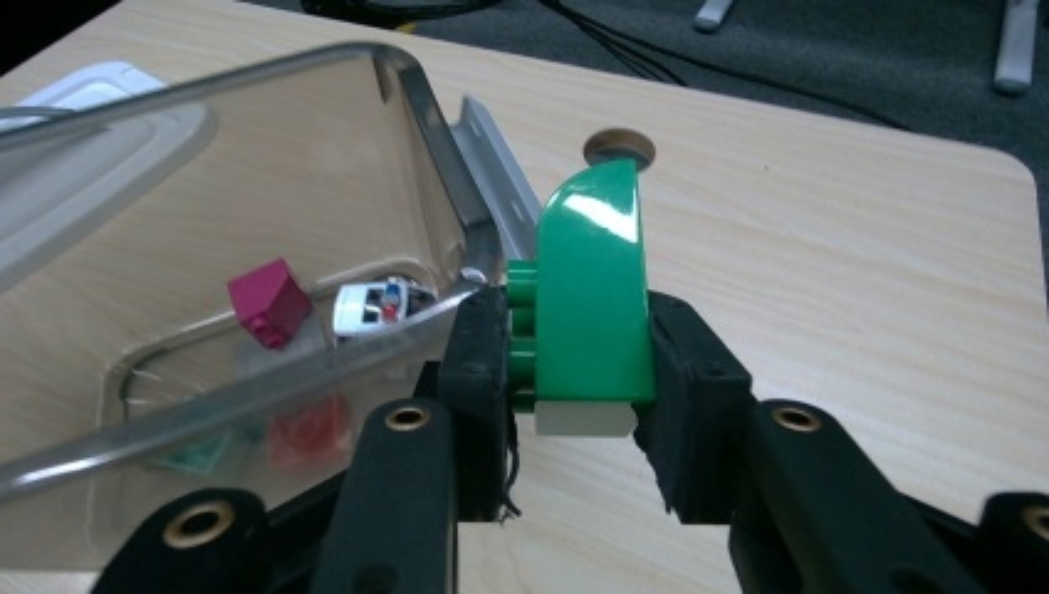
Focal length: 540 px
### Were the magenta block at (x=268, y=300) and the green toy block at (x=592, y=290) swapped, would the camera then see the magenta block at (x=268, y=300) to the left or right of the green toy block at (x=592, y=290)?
right

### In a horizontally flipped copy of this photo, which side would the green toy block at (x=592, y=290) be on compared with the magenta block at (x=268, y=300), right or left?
left

